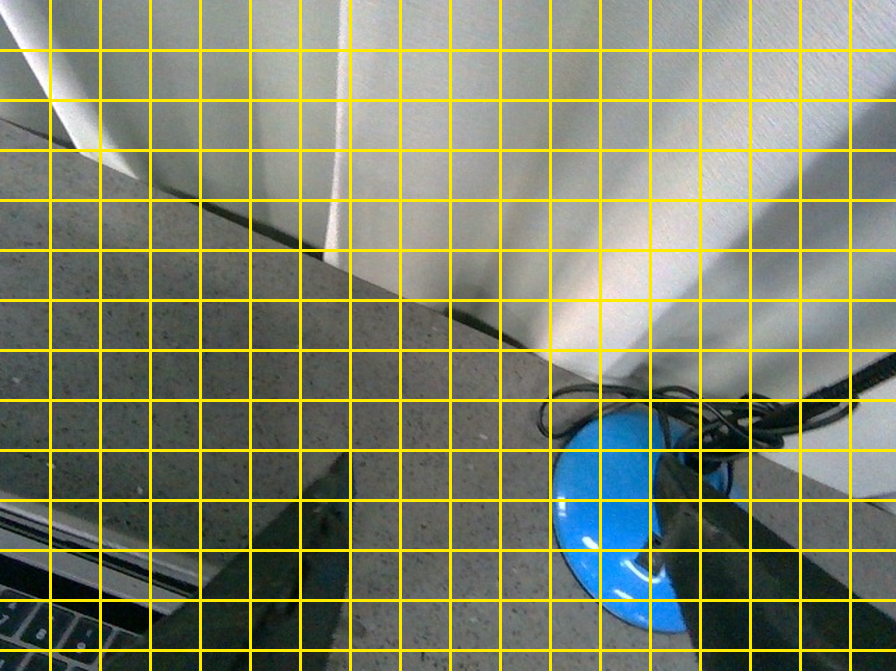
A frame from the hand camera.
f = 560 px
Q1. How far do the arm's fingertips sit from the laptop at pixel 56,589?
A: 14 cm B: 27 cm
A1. B

